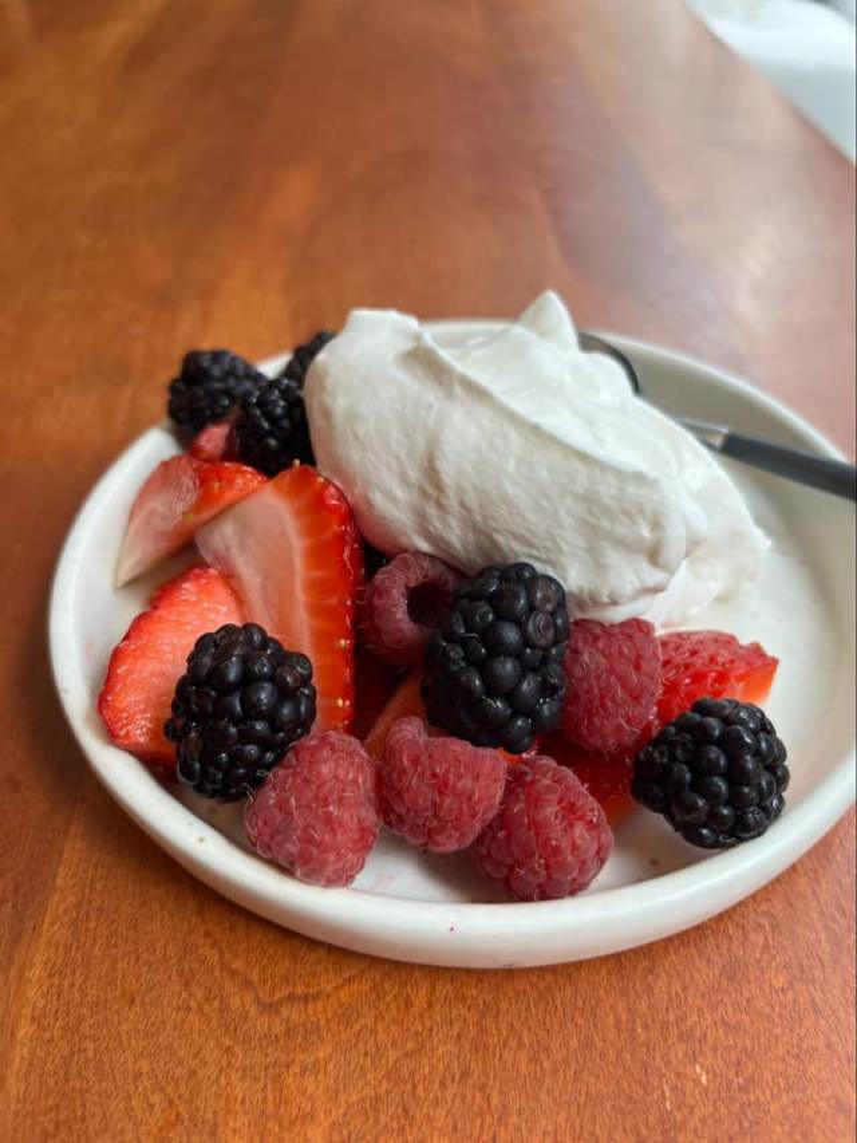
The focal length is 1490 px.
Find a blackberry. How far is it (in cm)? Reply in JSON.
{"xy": [500, 659], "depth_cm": 19.8}
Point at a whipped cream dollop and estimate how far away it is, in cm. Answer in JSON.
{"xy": [526, 461], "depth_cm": 21.5}
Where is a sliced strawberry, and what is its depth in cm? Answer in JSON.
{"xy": [296, 575], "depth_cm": 22.1}
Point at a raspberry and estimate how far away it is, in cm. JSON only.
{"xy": [318, 810], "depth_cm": 19.1}
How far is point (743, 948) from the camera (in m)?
0.210
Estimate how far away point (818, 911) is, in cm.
21.5
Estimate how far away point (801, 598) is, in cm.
25.5
